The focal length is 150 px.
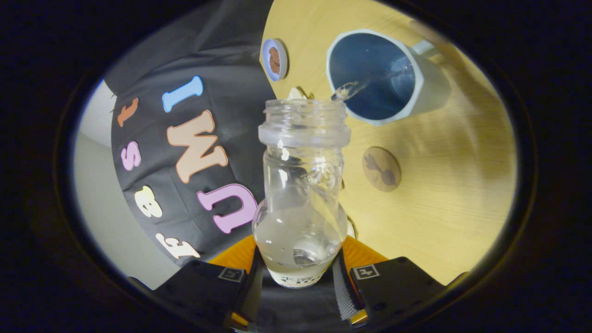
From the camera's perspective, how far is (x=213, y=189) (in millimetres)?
723

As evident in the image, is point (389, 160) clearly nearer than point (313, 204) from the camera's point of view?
No

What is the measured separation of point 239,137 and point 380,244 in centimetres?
79.1

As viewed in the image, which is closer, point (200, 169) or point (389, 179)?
point (389, 179)

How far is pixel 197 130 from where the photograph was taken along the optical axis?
0.647 metres

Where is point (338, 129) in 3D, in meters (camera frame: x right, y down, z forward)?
(0.018, -0.022, 0.066)

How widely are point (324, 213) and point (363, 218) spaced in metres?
0.375

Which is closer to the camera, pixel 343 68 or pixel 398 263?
pixel 398 263

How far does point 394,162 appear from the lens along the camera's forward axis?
0.668ft

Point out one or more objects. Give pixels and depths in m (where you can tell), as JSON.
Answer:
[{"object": "yellow desk", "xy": [444, 194]}, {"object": "clear glass bottle", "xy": [300, 194]}, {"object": "round brown coaster", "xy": [381, 169], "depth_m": 0.239}, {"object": "cup", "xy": [418, 104], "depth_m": 0.061}]

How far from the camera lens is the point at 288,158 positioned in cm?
6.8

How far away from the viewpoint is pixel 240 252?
3.62 inches

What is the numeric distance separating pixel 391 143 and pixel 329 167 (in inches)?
7.20

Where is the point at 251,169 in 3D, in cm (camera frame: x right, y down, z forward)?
(-25.3, -1.5, 75.9)

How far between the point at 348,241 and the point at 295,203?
2.76 inches

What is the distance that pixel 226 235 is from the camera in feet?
2.569

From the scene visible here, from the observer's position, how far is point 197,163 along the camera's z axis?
0.678 metres

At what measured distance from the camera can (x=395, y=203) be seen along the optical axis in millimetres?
240
